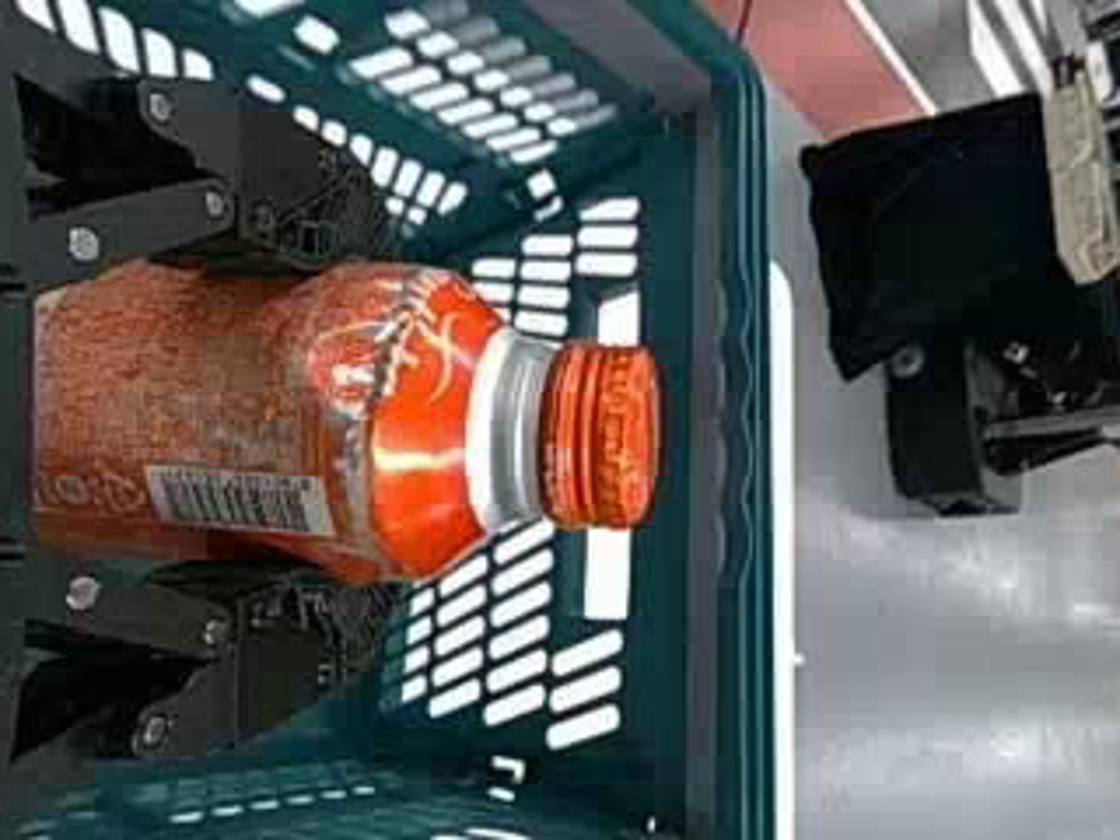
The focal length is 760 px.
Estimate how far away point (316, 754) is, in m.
0.362
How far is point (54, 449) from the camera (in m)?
0.153
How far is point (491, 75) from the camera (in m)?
0.305
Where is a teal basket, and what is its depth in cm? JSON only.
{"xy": [551, 120], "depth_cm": 33.1}
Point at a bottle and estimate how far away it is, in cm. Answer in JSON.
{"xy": [320, 418], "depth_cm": 13.5}
